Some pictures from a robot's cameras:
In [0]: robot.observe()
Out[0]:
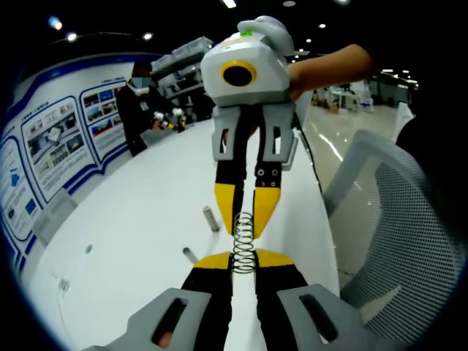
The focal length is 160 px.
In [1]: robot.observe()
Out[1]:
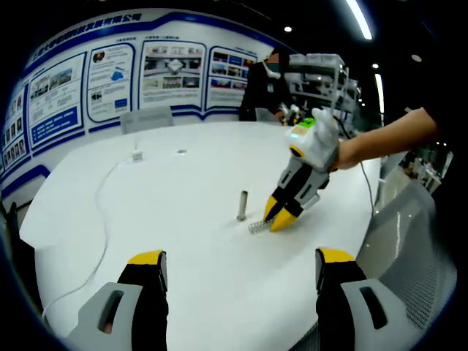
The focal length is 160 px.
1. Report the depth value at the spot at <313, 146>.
18.3 centimeters
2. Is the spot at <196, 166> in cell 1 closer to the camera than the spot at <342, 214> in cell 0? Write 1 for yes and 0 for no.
0
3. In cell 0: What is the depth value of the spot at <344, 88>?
349.4 centimeters
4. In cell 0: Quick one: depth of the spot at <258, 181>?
12.9 centimeters
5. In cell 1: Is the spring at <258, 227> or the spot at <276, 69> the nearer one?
The spring at <258, 227>
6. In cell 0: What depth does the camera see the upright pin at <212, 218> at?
26.9 centimeters
